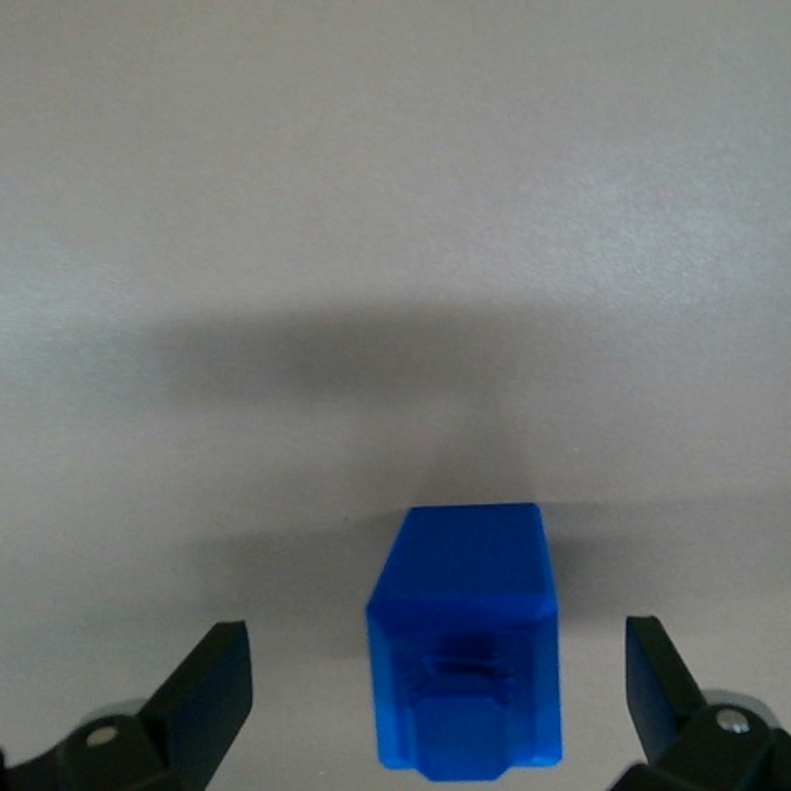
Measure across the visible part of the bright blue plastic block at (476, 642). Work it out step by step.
Physical span ≈ 4.4 cm
Edge pixels: (372, 645), (556, 640)
Apparent span = √((556 - 372)² + (645 - 640)²) = 184 px
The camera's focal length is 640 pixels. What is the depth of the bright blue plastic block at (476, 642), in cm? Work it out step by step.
Distance from the camera = focal length · physical span / apparent span = 640 · 4.4 / 184 = 15.3 cm
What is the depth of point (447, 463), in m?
0.21
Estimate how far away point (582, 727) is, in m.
0.22
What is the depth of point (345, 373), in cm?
20.8
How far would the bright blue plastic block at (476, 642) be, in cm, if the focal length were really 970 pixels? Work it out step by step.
Distance from the camera = focal length · physical span / apparent span = 970 · 4.4 / 184 = 23.2 cm
